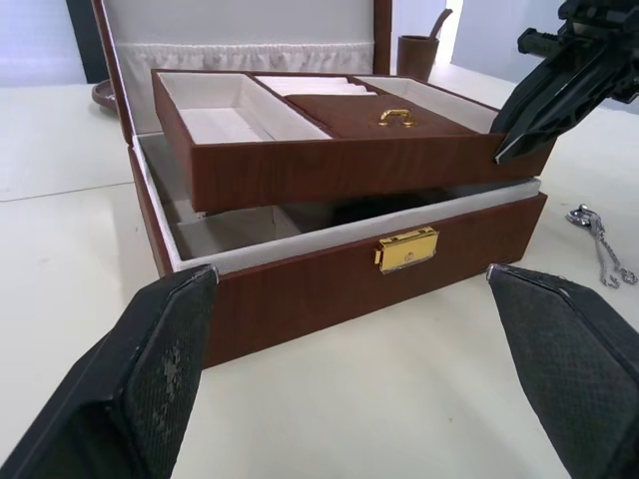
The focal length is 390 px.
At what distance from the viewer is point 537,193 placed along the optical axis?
0.242 meters

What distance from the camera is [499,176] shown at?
22.2 centimetres

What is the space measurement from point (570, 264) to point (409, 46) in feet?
1.711

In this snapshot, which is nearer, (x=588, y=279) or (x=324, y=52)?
(x=588, y=279)

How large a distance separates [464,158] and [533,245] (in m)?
0.129

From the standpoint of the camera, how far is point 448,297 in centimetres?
23.4

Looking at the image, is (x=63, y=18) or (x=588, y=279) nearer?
(x=588, y=279)

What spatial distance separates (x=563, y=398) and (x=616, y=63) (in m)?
0.193

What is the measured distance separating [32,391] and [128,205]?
0.550 feet

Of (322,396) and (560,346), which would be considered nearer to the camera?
(560,346)

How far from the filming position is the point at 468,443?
158mm

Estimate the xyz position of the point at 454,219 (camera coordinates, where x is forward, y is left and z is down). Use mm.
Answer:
(213, -74, -10)

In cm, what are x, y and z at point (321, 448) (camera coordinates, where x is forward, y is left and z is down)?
(15.3, -0.1, 8.3)

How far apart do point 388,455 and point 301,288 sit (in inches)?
3.07

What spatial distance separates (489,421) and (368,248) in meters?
0.092

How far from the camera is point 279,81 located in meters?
0.290

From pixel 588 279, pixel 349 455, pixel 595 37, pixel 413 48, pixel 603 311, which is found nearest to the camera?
pixel 603 311

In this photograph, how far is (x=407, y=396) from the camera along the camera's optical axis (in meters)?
0.176

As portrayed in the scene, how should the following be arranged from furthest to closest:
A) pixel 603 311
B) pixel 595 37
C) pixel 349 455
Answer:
pixel 595 37 > pixel 349 455 > pixel 603 311

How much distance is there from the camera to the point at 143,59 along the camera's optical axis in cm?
27.6

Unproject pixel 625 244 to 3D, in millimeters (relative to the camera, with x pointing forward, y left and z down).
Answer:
(293, -232, 5)

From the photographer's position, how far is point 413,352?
19.7 cm

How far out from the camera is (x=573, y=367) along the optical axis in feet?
0.229
